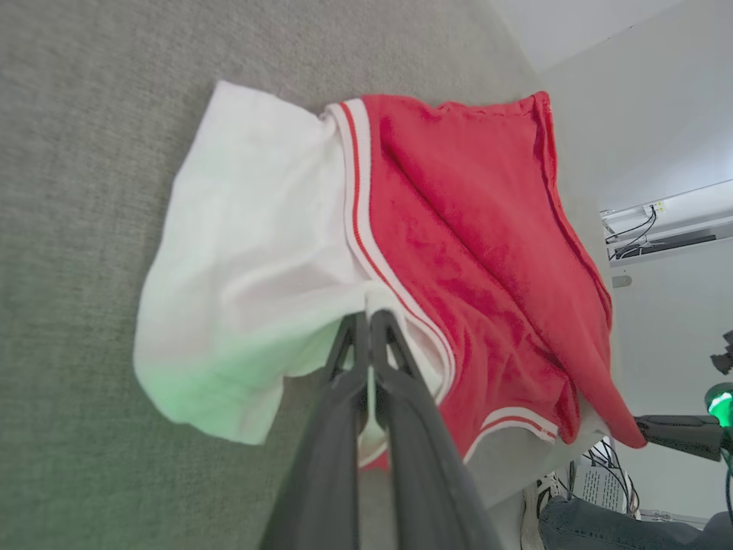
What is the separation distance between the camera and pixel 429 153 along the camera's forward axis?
181 millimetres

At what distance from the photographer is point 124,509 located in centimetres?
11.1

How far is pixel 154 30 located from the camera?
0.388ft

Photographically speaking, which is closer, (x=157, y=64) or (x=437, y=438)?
(x=437, y=438)

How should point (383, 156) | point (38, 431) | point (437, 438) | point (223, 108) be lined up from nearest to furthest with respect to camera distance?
point (437, 438)
point (38, 431)
point (223, 108)
point (383, 156)

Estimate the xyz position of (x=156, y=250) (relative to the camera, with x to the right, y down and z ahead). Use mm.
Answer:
(-64, -8, 116)

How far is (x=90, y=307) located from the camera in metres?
0.10

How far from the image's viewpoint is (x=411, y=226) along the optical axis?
0.577 feet

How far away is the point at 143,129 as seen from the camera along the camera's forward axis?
0.375ft

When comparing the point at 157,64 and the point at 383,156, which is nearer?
the point at 157,64

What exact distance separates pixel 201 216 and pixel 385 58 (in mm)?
146

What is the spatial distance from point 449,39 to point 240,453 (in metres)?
0.28

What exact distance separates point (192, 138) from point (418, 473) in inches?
4.67

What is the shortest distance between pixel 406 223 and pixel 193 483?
0.424ft

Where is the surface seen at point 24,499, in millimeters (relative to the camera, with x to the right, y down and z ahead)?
(-90, 59, 96)

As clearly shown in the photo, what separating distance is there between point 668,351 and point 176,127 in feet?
5.01

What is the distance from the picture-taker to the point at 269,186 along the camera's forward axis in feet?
0.42

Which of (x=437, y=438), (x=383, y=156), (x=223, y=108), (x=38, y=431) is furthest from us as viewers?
(x=383, y=156)

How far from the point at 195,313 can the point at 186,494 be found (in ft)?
0.20

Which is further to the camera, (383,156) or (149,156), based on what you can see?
(383,156)

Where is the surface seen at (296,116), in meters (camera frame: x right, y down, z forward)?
(-0.027, -0.060, 0.142)

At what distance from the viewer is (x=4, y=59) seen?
93 millimetres

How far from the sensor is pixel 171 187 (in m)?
0.12
